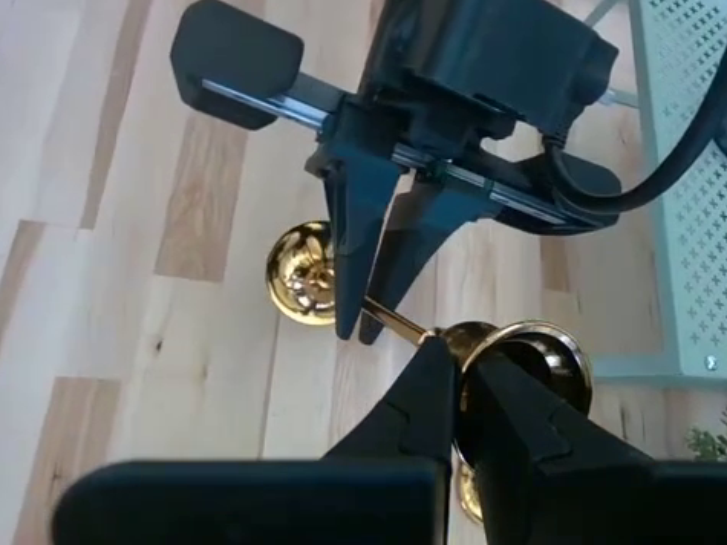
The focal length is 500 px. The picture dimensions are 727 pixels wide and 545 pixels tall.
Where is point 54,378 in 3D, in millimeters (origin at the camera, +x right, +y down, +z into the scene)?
(-195, 68, 332)

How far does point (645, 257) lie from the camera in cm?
46.0

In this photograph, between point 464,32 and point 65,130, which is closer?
point 464,32

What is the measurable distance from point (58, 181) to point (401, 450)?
384 millimetres

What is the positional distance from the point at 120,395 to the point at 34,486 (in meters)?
0.07

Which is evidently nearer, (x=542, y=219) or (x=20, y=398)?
(x=542, y=219)

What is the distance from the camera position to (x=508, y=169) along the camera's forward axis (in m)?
0.20

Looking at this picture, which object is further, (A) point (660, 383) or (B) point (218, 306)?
(A) point (660, 383)

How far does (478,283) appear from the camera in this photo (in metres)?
0.41

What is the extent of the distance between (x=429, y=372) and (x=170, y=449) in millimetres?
301

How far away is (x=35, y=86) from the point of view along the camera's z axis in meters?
0.38

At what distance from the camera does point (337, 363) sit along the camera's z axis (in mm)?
372

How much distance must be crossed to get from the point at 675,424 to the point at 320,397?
12.62 inches

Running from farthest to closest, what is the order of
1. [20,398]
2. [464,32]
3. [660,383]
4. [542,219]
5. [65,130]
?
[660,383] → [65,130] → [20,398] → [542,219] → [464,32]

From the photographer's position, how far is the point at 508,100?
0.470 ft

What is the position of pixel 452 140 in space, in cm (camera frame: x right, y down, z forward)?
(3.3, -4.9, 18.2)

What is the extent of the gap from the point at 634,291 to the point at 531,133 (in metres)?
0.18

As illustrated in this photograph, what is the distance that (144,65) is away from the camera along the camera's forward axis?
40.3cm

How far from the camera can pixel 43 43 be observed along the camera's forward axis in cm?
39.1

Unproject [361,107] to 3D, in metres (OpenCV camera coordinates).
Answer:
(0.000, -0.059, 0.179)

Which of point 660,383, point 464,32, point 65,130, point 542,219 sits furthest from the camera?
point 660,383

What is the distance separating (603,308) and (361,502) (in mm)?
458

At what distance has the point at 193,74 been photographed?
161 millimetres
